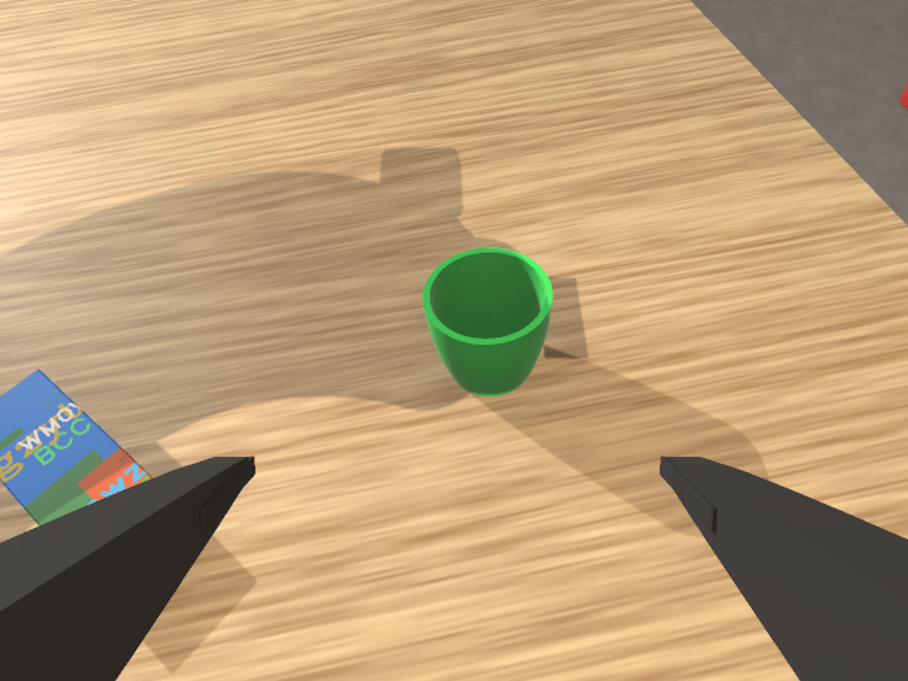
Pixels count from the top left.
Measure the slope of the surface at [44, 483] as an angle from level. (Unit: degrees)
0
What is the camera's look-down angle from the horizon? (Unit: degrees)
52
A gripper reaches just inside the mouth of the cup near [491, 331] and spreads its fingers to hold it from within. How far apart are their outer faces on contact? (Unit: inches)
2.0
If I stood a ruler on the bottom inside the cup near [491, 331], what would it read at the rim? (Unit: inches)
1.8
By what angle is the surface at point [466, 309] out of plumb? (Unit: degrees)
11
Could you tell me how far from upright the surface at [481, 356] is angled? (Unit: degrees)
3
